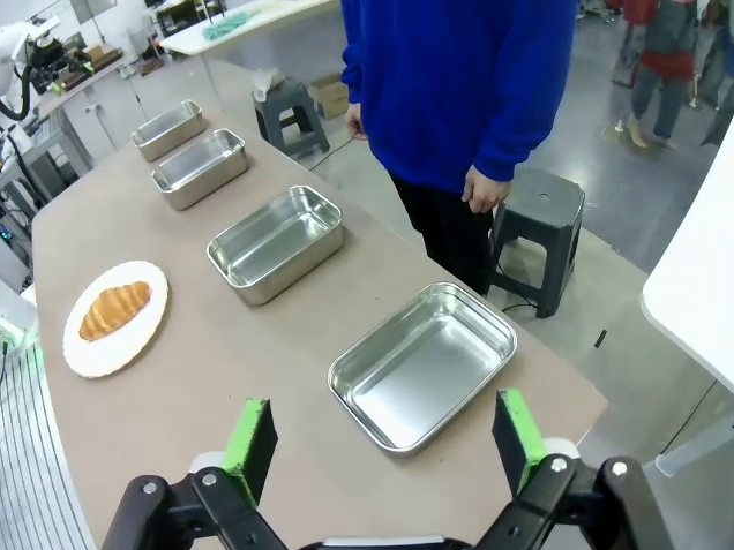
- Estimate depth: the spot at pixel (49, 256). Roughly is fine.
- 75 cm
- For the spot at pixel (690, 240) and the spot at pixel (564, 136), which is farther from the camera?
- The spot at pixel (564, 136)
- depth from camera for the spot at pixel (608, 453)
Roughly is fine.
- 110 cm
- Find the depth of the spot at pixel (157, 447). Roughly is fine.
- 45 cm
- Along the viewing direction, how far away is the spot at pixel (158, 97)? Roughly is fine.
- 329 cm
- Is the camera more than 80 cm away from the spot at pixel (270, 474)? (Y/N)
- N
